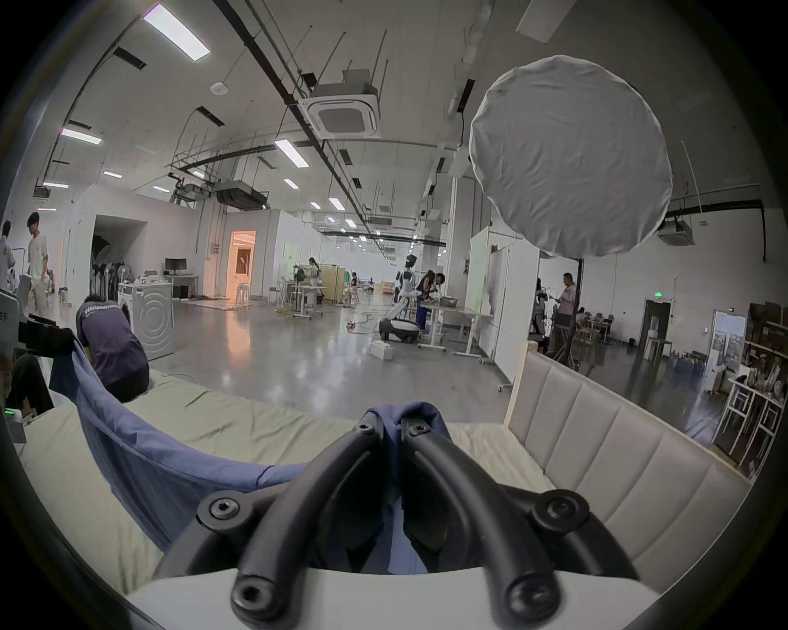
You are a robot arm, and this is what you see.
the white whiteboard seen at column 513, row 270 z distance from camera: 280 centimetres
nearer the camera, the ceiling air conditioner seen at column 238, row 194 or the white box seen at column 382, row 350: The white box
